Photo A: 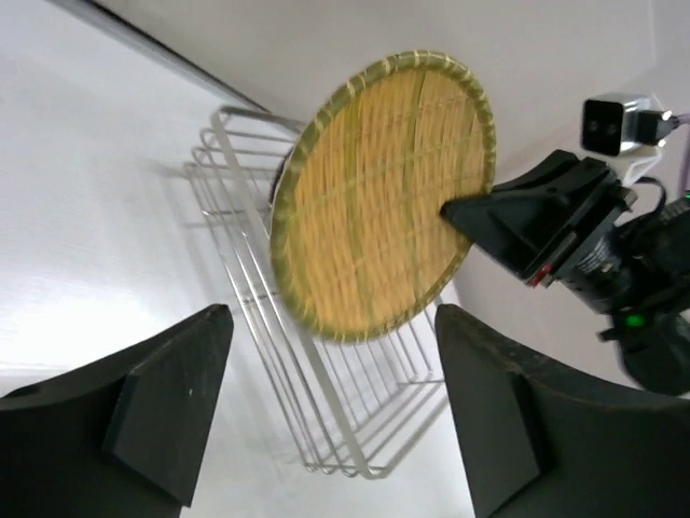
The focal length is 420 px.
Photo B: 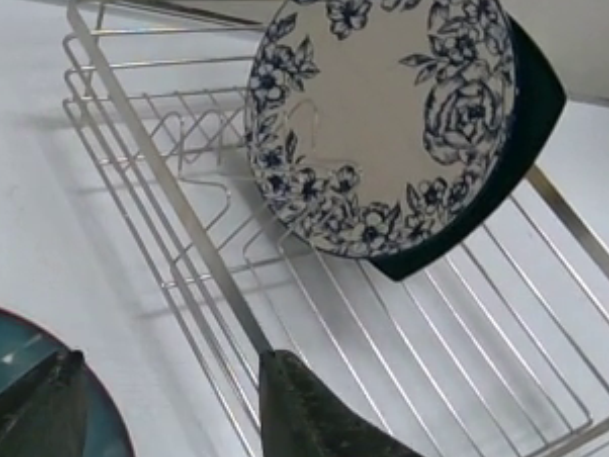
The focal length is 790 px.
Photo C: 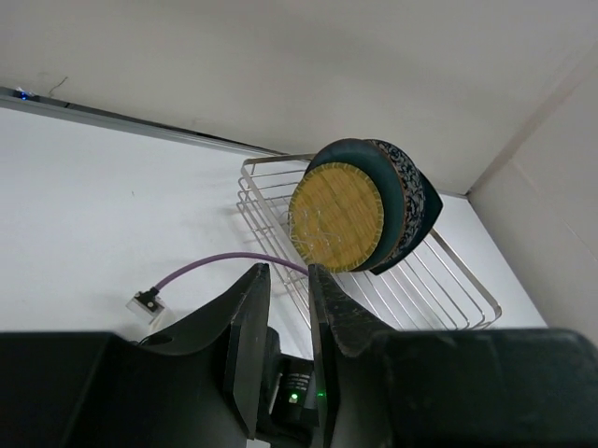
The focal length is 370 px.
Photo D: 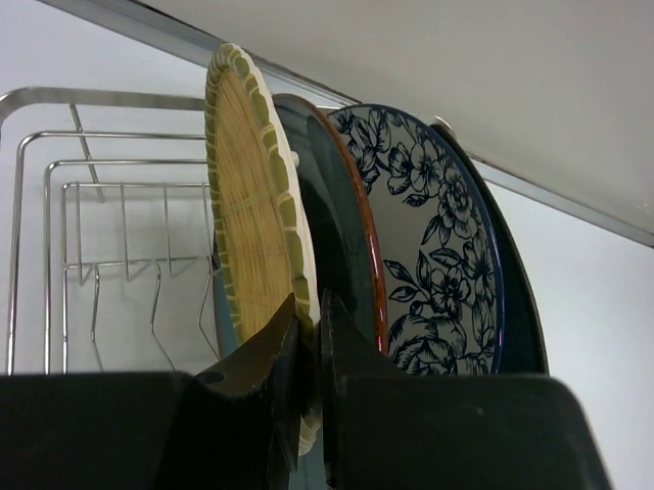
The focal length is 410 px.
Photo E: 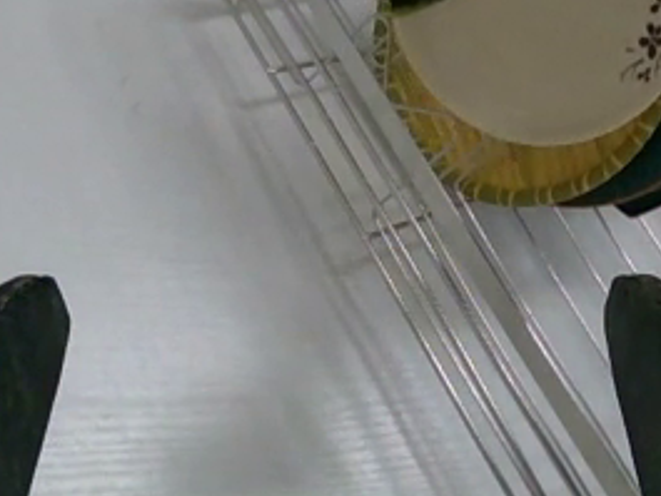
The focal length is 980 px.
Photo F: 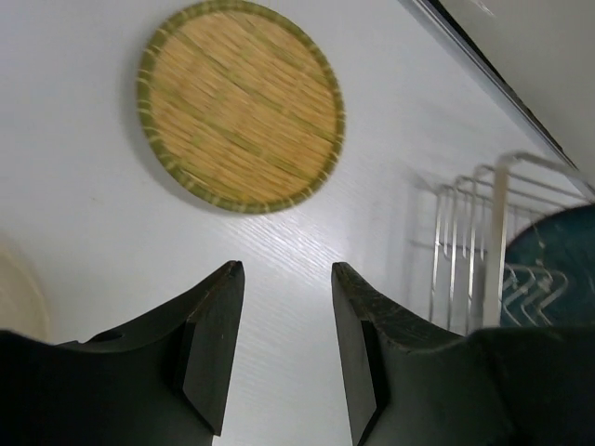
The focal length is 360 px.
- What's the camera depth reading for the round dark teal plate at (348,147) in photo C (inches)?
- 22.4 in.
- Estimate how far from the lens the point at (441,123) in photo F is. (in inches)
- 16.6 in.
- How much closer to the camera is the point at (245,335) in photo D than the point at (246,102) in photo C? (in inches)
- 19.6 in.
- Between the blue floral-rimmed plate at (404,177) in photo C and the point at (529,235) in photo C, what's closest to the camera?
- The blue floral-rimmed plate at (404,177) in photo C.
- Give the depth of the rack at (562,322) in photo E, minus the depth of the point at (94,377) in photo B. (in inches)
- 4.5 in.
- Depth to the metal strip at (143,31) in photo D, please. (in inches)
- 15.0 in.
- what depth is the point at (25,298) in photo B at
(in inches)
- 18.8 in.
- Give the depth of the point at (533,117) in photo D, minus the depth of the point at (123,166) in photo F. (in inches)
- 6.8 in.
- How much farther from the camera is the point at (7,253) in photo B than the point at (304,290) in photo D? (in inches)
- 15.1 in.
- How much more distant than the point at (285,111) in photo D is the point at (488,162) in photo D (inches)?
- 13.2 in.
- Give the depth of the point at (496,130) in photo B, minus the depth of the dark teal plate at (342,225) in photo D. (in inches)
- 14.3 in.
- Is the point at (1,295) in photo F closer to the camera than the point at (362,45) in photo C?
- Yes.
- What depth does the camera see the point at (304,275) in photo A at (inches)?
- 9.2 in.
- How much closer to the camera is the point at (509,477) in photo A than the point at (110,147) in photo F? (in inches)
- 7.3 in.
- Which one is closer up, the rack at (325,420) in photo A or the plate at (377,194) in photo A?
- The plate.
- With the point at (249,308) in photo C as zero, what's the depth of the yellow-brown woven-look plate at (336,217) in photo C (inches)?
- 19.5 in.
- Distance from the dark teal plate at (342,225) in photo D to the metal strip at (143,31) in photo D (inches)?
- 14.0 in.
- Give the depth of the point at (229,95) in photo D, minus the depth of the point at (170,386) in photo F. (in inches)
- 4.2 in.
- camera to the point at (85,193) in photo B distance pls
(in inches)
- 21.9 in.
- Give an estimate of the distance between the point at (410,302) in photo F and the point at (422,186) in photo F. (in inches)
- 5.1 in.
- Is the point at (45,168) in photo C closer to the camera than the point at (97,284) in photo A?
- No.
